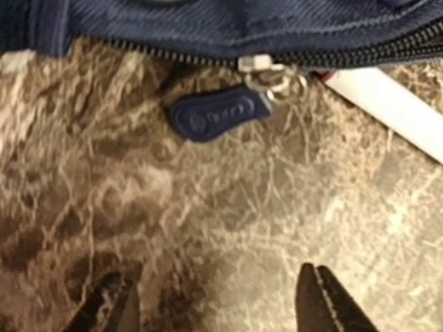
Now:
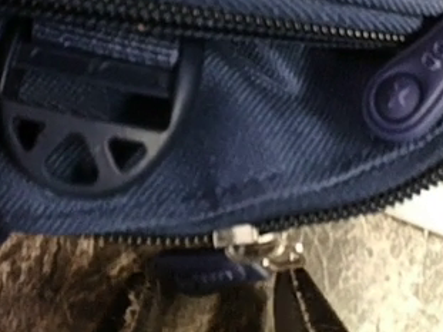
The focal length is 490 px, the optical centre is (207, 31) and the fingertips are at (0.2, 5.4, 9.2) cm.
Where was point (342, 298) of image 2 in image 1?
[318, 171]
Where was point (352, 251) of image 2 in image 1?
[329, 134]
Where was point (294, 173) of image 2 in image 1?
[304, 18]
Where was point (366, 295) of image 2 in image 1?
[338, 174]
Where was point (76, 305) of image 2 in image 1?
[98, 141]
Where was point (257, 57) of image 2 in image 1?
out of view
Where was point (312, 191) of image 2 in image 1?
[317, 33]
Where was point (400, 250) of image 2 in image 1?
[368, 142]
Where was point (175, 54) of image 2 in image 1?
out of view
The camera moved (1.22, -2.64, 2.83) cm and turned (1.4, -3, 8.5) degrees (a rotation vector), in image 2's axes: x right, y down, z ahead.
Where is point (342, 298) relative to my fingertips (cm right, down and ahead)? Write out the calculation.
In image 1: (318, 171)
Lens distortion: too large to triangulate
Depth by eye: about 10.3 cm
Right of the camera: about 3.3 cm
Down from the camera: about 6.4 cm
From the fingertips = (right, down, depth) - fingertips = (3.3, 6.4, 10.3) - (0.2, 5.4, 9.2) = (3.1, 1.0, 1.1) cm
Between the fingers? maybe
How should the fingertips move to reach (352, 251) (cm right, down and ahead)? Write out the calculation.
In image 1: (329, 134)
Lens distortion: too large to triangulate
Depth by eye: about 10.7 cm
Right of the camera: about 3.5 cm
Down from the camera: about 5.3 cm
From the fingertips = (right, down, depth) - fingertips = (3.5, 5.3, 10.7) - (0.2, 5.4, 9.2) = (3.3, -0.1, 1.5) cm
Between the fingers? maybe
